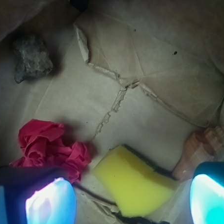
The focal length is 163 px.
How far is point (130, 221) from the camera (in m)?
0.142
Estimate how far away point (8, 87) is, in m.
0.138
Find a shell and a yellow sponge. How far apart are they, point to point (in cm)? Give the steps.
Shell: at (198, 150), depth ≈ 12.9 cm
Yellow sponge: at (134, 184), depth ≈ 12.0 cm
Gap across the image ≈ 5.7 cm
Depth gap = 12.9 − 12.0 = 0.9 cm
Total distance = √(gap across the image² + depth gap²) = √(5.7² + 0.9²) = 5.8 cm
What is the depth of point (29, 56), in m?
0.121
